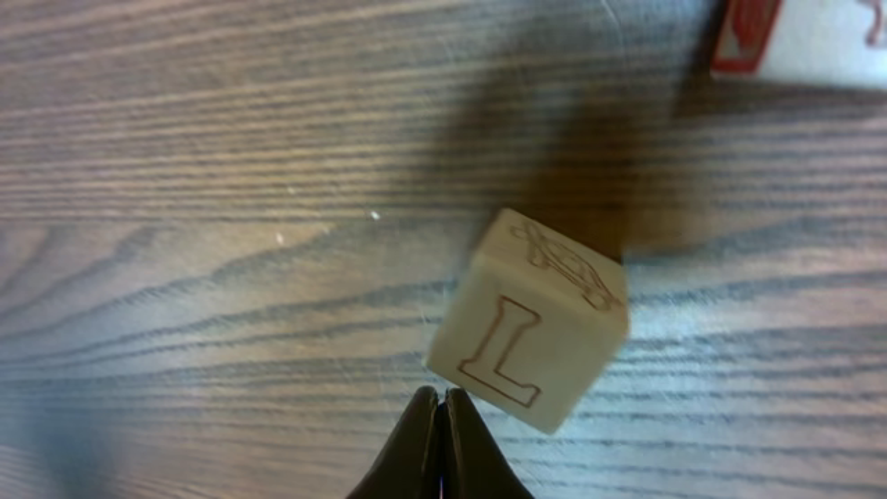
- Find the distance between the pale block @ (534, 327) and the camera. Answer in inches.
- The pale block @ (534, 327) sits about 3.3 in away.
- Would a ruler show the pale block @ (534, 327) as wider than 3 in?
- no
